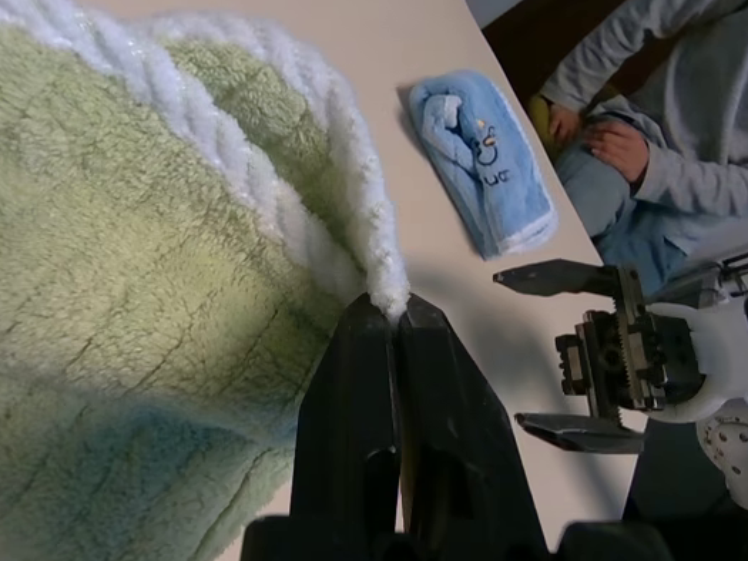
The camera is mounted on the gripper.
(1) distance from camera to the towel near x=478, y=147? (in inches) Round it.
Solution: roughly 16 inches
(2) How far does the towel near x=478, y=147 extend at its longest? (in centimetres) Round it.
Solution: roughly 15 centimetres
